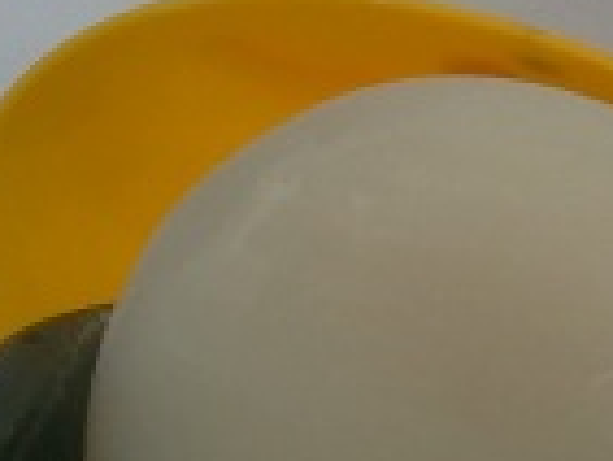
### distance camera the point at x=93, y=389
~8.7 centimetres.

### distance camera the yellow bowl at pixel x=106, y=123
~11.3 centimetres.

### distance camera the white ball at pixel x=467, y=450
~7.3 centimetres.

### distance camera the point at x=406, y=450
~7.4 centimetres.

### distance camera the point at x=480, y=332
~7.3 centimetres.

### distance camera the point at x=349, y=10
~8.9 centimetres.

